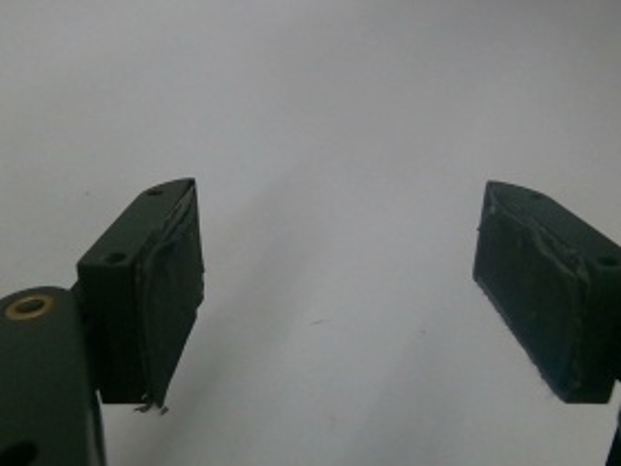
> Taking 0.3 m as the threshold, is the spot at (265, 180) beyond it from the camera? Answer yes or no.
No
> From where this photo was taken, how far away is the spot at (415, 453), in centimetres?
Somewhere near 15.0 cm.
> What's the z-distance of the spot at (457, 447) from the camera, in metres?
It's about 0.155 m away.
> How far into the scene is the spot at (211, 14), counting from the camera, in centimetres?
Roughly 20.0 cm from the viewpoint.
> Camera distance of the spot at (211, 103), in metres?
Maybe 0.182 m.
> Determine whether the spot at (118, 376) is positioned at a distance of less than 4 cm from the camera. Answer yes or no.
No
